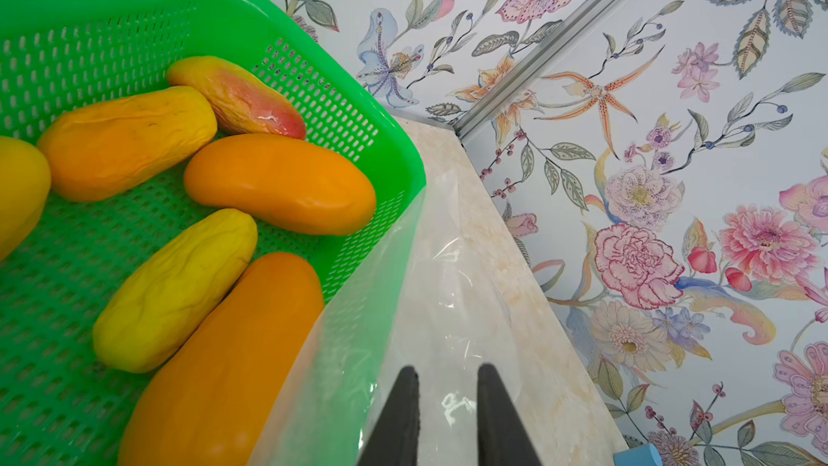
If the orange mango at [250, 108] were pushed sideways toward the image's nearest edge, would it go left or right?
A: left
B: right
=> A
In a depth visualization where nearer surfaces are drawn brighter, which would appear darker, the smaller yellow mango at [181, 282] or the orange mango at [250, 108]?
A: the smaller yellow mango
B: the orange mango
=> B
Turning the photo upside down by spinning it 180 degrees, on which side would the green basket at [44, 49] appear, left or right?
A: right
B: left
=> A
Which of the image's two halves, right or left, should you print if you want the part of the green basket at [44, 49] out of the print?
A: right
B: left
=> A
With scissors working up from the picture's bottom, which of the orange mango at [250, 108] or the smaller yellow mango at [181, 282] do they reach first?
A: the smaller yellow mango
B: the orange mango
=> A
